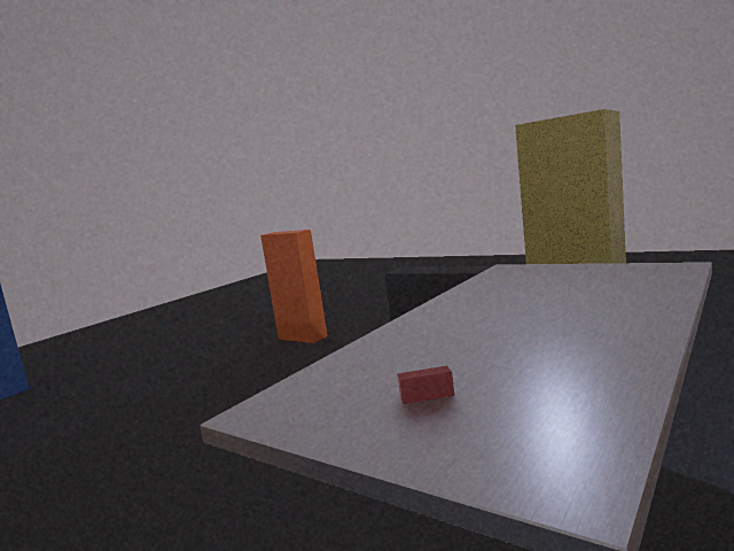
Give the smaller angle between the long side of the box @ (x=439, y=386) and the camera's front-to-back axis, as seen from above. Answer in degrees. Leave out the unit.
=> 87
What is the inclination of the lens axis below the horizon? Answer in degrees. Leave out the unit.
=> 11
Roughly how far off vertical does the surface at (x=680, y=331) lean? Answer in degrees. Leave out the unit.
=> 90
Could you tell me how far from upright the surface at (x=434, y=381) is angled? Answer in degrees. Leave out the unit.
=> 1
